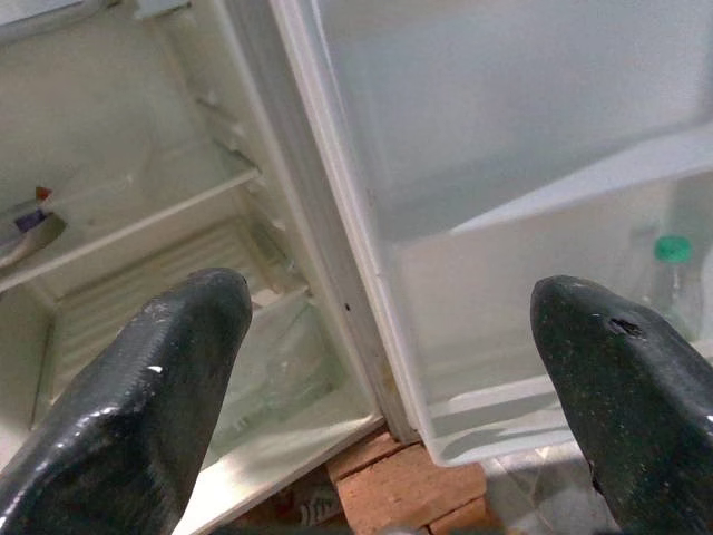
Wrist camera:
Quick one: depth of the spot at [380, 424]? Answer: 68.6 cm.
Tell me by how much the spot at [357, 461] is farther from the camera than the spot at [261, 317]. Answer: 10.5 cm.
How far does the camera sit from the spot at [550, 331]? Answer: 9.3 cm.
